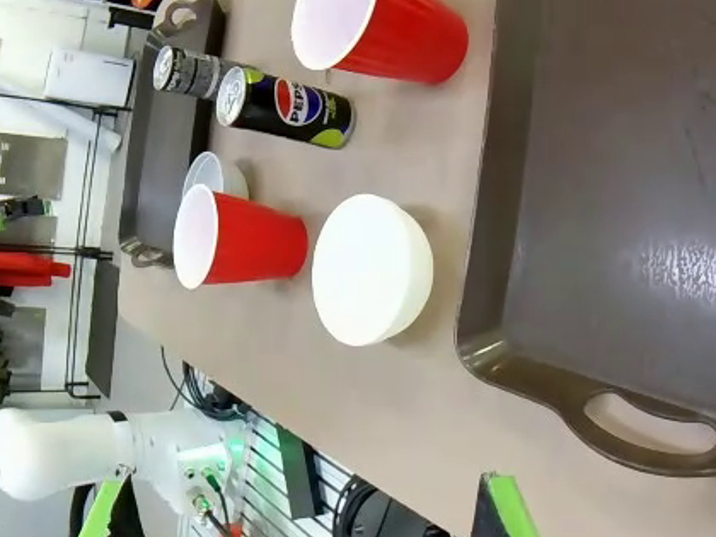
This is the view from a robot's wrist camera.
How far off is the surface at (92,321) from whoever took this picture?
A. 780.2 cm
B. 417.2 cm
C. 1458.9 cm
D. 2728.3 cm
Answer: B
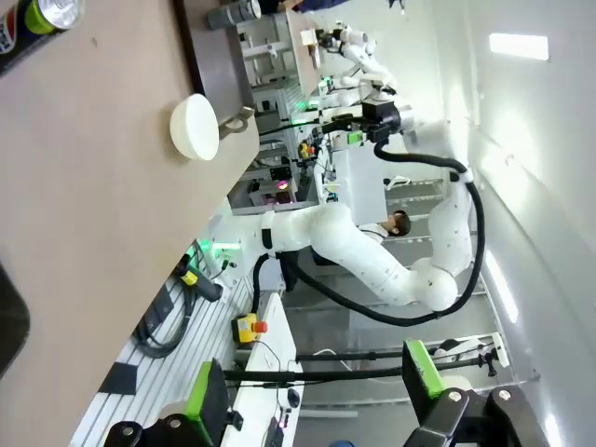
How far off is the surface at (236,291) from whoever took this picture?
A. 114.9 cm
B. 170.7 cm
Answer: A
